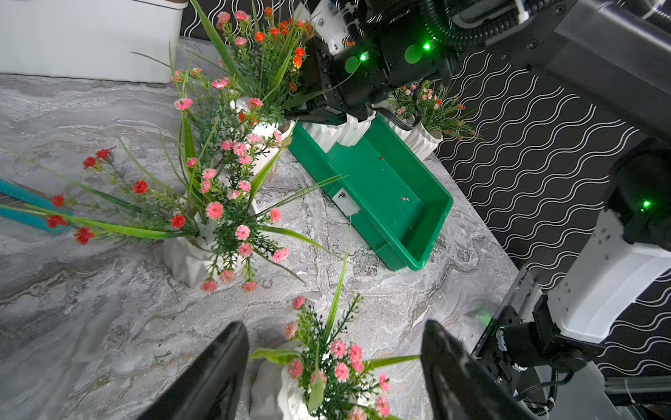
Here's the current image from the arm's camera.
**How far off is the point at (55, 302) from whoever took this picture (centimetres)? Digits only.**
23.0

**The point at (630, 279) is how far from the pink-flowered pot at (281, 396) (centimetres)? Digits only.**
43.1

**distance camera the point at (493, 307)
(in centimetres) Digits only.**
55.6

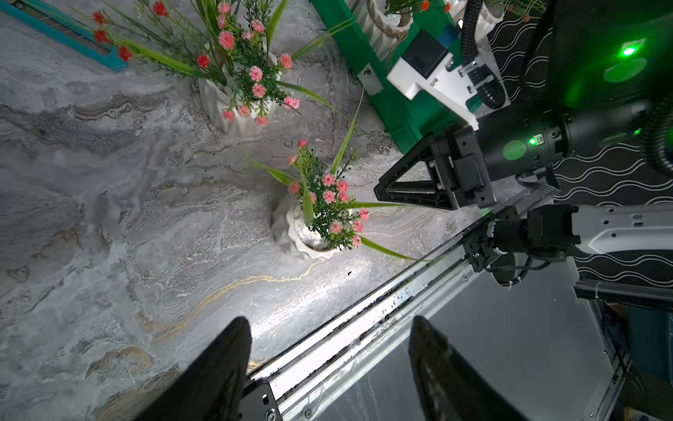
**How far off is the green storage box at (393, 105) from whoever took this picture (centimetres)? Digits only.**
39.0

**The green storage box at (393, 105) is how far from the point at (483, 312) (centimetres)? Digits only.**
41.4

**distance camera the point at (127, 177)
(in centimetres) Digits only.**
26.6

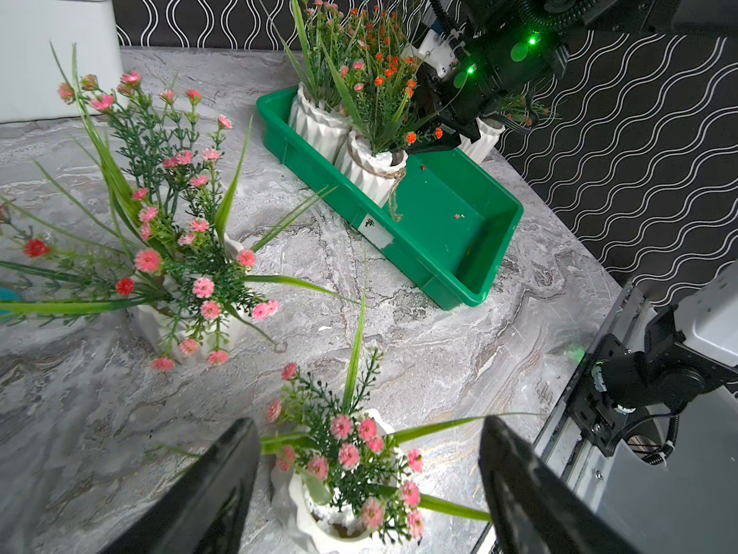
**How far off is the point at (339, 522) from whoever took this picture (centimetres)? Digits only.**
21.0

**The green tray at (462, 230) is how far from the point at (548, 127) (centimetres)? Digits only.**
36.7

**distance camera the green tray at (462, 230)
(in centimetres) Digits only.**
52.3

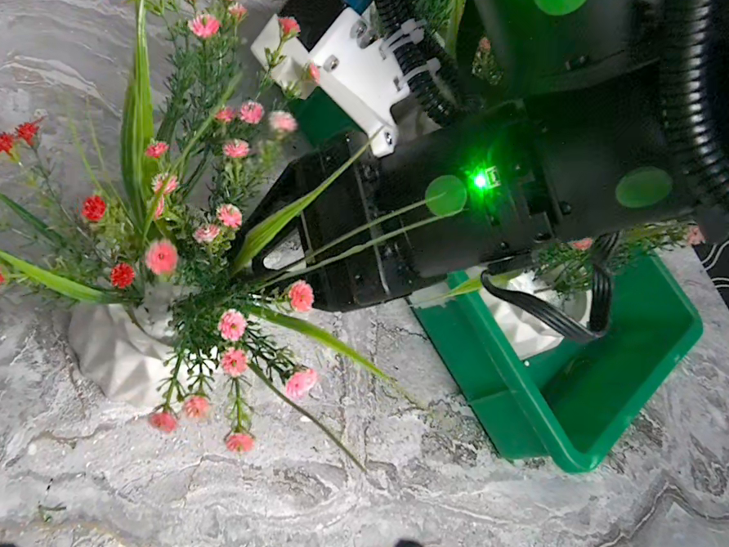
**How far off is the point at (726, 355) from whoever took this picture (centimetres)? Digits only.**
72.0

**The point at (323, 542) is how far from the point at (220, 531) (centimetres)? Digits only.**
6.8

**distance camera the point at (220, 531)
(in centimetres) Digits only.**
30.1

